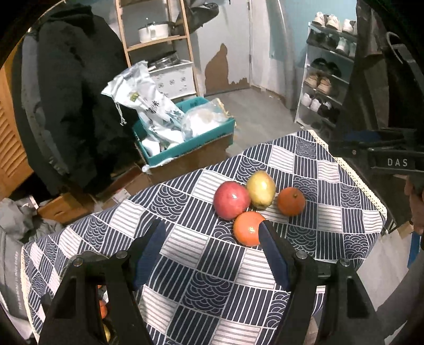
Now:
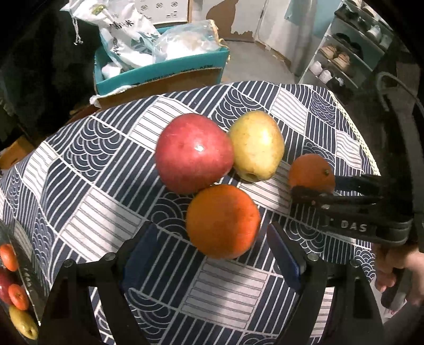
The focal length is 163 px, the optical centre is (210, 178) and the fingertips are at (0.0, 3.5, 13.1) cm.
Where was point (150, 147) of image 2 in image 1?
[205, 200]
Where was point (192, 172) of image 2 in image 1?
[234, 208]
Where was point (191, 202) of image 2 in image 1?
[235, 223]
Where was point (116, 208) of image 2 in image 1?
[193, 233]
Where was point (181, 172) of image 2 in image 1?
[229, 209]
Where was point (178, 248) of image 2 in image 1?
[230, 248]
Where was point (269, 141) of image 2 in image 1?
[266, 186]
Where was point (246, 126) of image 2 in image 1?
[253, 182]
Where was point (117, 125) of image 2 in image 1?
[183, 189]
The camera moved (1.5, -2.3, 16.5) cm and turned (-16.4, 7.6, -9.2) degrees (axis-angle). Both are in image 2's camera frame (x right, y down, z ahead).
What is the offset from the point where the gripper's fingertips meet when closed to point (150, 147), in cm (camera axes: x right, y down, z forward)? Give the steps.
Match in image 1: (205, 200)
Lens distortion: too large to triangulate
Estimated depth ≈ 18.3 cm
Right of the camera ≈ -7.2 cm
Down from the camera ≈ -3.7 cm
Offset = (right, down, depth) - fingertips = (-7.2, -3.7, 18.3) - (0.0, 3.5, 13.1) = (-7.2, -7.2, 5.2) cm
Would the fingertips close on that exact spot? no
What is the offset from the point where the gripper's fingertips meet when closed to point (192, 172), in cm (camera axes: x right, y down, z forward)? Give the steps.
Match in image 1: (234, 208)
Lens distortion: small
With the camera's turn undone = (234, 208) rotated by (16.4, -7.6, 9.2) degrees = (211, 163)
Disparity in x = 211 - 192 = 19 px
Pixels from centre = 211 - 210 = 1 px
Depth = (focal length · move right - pixels from centre · move ahead) / disparity = (163 · 1.5 - 1 · 16.5) / 19 = (244.5 - 16.5) / 19 = 228 / 19 = 12.0 cm
Right of the camera = (x - centre x) · depth / focal length = (192 - 210) · 12.0 / 163 = -1.3 cm
Down from the camera = (y - centre y) · depth / focal length = (172 - 178) · 12.0 / 163 = -0.4 cm
Offset = (right, down, depth) - fingertips = (-1.3, -0.4, 12.0) - (0.0, 3.5, 13.1) = (-1.3, -3.9, -1.1) cm
Would the fingertips close on that exact spot? no
